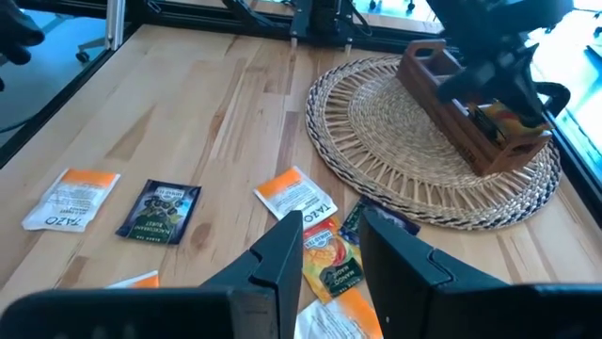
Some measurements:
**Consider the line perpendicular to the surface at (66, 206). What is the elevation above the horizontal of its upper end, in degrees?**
90 deg

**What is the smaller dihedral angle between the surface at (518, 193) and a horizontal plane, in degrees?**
4 deg

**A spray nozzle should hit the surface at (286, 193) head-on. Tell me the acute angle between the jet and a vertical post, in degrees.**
2 deg

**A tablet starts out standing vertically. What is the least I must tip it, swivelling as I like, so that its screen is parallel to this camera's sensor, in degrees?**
49 deg

